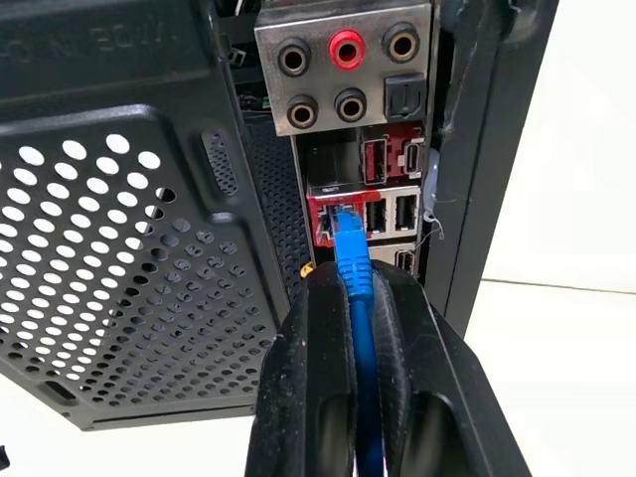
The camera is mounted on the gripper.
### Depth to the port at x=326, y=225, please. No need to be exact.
12 centimeters.

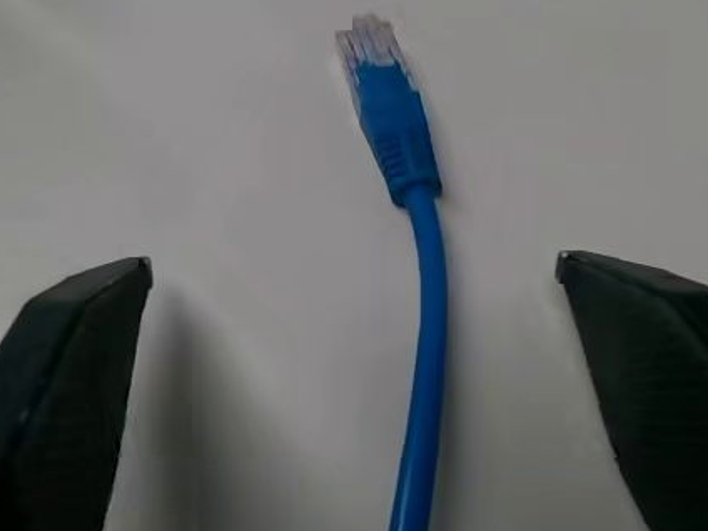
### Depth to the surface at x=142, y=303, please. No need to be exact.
10 centimeters.

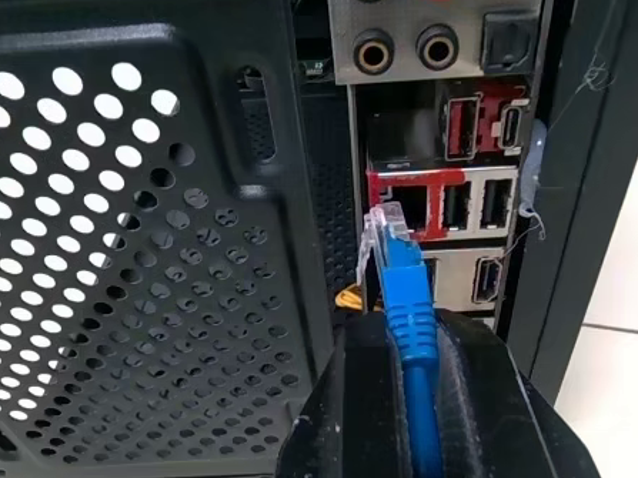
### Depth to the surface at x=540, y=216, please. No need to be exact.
12 centimeters.

